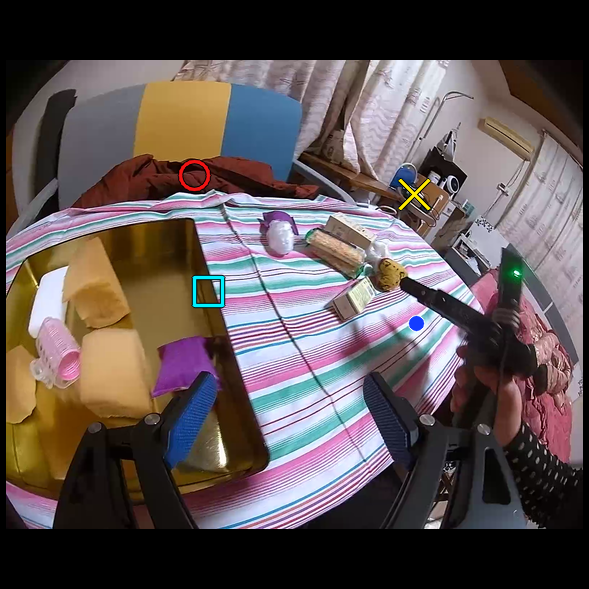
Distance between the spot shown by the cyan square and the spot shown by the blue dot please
Roughly 13.1 in.
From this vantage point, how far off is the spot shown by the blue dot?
Roughly 13.4 in.
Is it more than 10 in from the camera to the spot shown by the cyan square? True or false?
False.
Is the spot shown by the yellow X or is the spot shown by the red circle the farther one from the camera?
The spot shown by the yellow X.
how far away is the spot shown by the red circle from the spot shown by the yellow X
Roughly 70.9 in.
